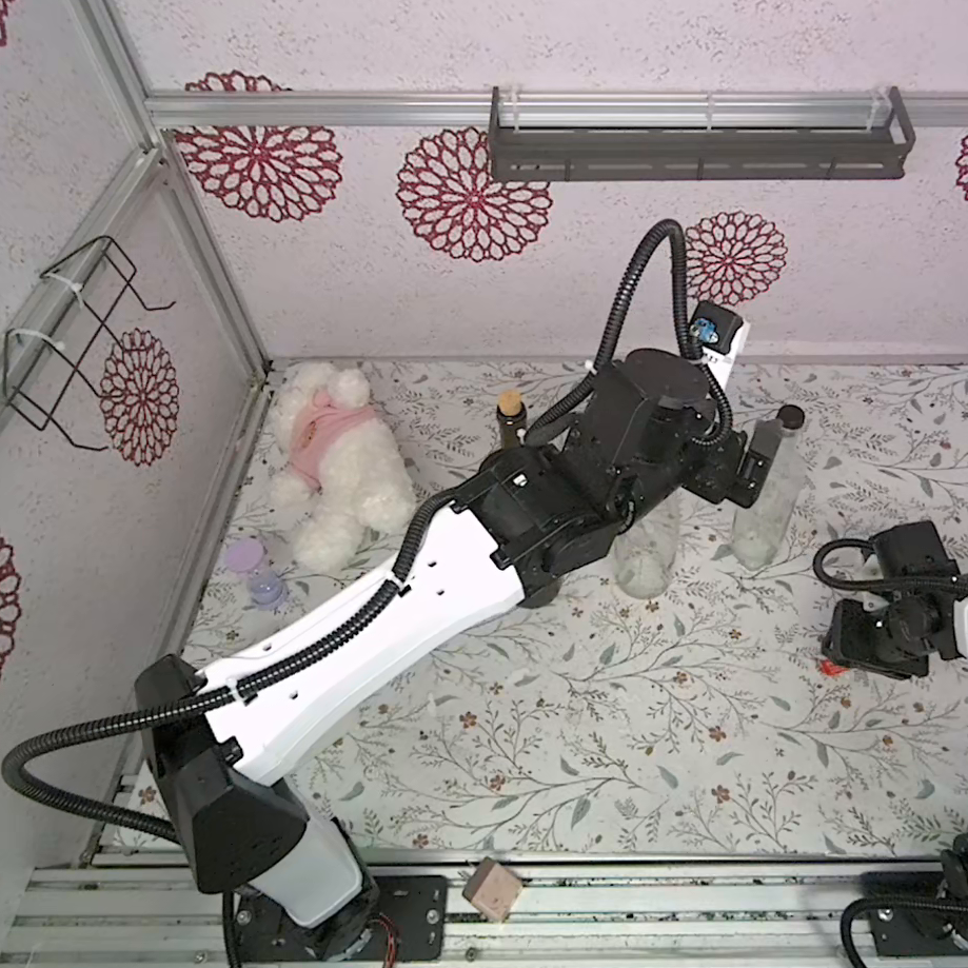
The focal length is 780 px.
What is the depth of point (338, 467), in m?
1.017
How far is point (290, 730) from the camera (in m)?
0.422
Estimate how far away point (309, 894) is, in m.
0.600
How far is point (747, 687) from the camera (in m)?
0.908
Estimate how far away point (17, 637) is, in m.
0.766
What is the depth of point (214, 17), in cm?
87.8
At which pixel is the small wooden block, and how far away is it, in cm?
(494, 891), 75.4 cm
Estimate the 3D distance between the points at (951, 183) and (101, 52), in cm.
104.5
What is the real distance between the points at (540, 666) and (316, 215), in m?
0.676
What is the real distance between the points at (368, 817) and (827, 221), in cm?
94.1
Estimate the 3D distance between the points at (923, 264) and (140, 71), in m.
1.059
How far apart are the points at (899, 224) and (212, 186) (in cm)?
94.1
